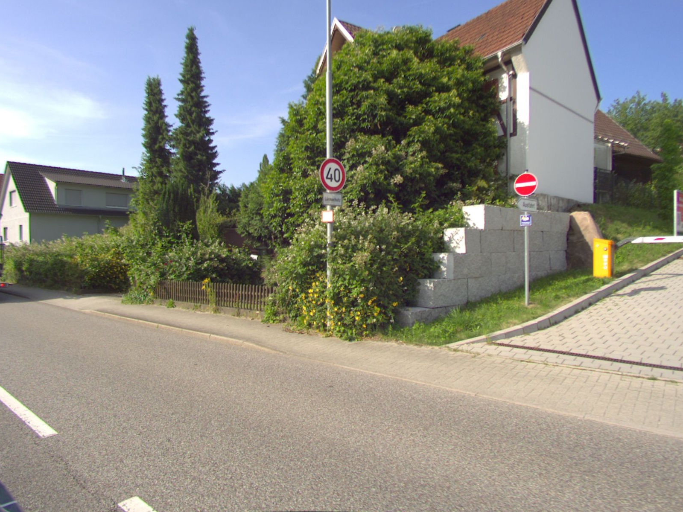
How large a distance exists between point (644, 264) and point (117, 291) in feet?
60.1

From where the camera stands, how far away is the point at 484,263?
919 cm

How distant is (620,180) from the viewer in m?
19.6

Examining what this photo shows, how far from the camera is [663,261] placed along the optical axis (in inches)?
459

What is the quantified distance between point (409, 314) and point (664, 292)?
536 cm

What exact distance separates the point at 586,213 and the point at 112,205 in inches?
1433

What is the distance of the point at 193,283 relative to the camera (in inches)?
513

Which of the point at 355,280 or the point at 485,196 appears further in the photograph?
the point at 485,196

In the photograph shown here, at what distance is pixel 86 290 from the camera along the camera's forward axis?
16.7m

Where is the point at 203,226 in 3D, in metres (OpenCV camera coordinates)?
(-7.54, -1.58, 22.85)

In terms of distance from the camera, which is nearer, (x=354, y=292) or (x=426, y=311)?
(x=354, y=292)

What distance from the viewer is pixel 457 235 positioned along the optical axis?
28.9ft

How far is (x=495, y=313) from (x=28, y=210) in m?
35.5

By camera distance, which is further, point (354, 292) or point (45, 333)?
point (45, 333)

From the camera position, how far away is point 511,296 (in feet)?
29.1

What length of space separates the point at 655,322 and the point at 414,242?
12.8ft

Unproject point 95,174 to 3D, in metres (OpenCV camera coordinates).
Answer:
(-23.30, -7.49, 38.79)

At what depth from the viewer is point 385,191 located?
10.7m

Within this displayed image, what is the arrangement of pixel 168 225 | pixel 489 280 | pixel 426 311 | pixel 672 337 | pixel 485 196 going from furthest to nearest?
pixel 168 225
pixel 485 196
pixel 489 280
pixel 426 311
pixel 672 337

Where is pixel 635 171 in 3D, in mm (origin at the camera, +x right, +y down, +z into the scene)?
(18401, -5167, 28106)

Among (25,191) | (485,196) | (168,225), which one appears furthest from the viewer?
(25,191)

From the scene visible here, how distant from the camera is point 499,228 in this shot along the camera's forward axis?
9.68 metres

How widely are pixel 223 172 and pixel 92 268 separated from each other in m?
15.6
